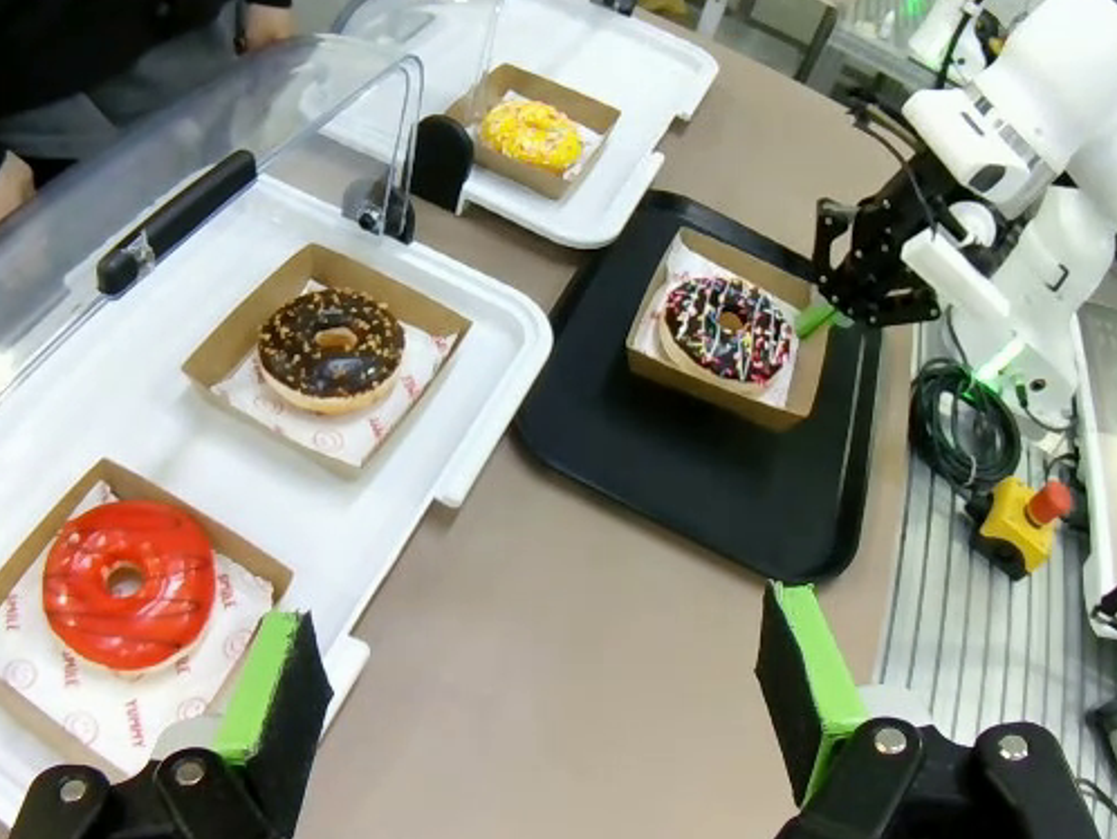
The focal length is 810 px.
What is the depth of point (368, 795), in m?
0.367
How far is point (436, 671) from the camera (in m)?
0.418
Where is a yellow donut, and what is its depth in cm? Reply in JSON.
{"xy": [528, 131], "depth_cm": 69.7}
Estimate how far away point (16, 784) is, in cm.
30.7
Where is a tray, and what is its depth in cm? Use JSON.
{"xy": [772, 501], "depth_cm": 54.1}
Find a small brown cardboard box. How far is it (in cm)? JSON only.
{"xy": [797, 404], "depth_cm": 55.7}
